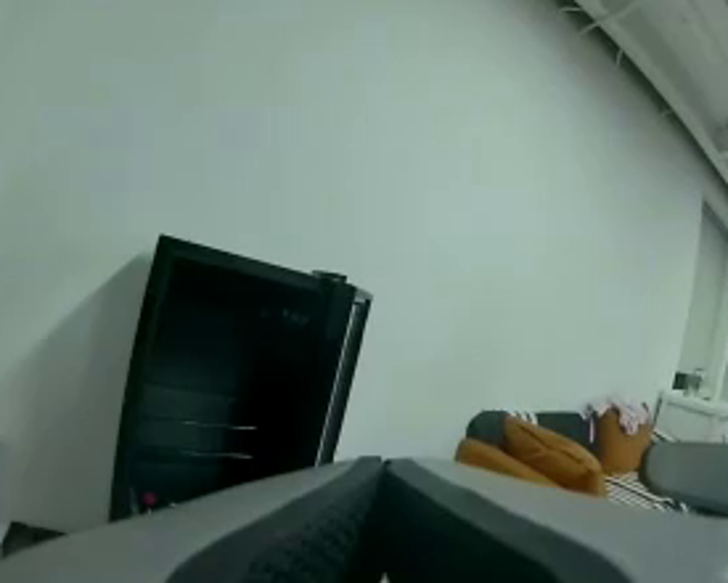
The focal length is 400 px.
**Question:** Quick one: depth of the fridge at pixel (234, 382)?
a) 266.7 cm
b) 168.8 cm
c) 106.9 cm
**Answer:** c)

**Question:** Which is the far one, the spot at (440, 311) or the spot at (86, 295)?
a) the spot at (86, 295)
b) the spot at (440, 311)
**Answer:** b)

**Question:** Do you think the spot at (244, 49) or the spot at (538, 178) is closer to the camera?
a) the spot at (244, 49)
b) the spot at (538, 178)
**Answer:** a)

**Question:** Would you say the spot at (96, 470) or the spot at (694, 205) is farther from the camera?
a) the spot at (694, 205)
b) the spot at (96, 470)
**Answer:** a)

